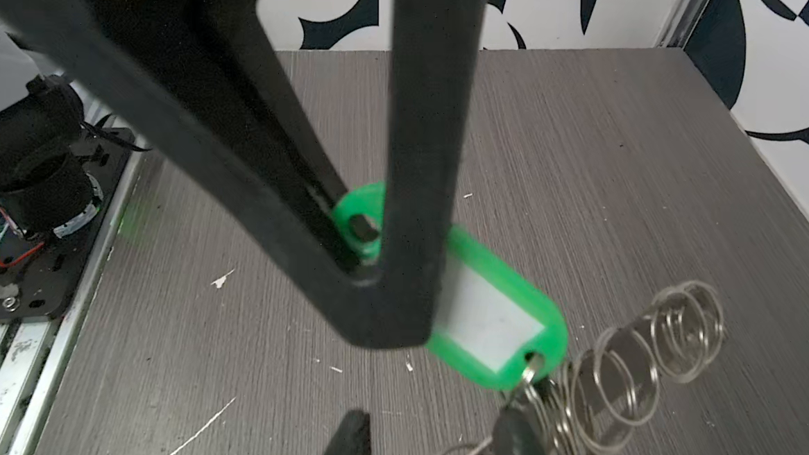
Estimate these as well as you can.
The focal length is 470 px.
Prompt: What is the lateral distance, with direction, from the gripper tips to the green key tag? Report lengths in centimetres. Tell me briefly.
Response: About 1.2 cm right.

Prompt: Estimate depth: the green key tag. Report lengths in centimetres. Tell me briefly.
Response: About 8.4 cm from the camera.

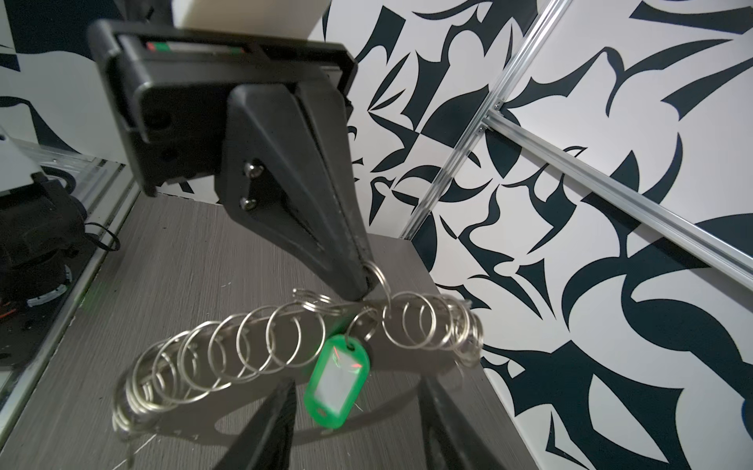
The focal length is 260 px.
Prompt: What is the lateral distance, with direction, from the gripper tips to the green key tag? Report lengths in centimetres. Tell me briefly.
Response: About 1.0 cm left.

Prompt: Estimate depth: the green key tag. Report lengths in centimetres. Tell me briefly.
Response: About 8.8 cm from the camera.

